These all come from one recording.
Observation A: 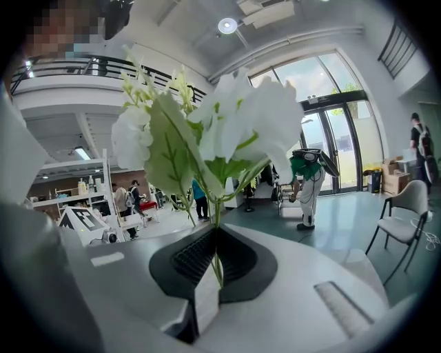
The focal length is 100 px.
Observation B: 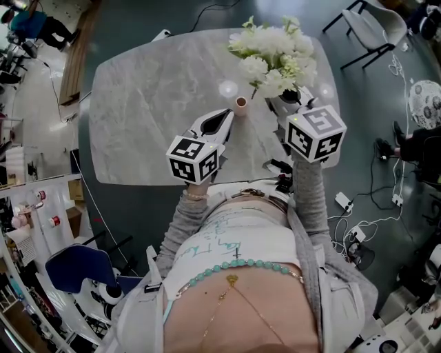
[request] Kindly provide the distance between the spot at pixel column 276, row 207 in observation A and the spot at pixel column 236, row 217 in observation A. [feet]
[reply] 3.5
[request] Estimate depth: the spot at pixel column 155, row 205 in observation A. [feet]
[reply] 10.8
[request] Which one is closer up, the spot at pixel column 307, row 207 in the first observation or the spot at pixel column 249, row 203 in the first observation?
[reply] spot at pixel column 307, row 207 in the first observation
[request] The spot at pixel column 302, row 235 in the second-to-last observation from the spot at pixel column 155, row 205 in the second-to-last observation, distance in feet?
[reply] 13.4
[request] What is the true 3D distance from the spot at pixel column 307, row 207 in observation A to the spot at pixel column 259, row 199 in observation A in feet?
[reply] 5.9
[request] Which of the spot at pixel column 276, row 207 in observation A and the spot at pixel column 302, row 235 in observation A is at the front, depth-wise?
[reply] spot at pixel column 302, row 235 in observation A
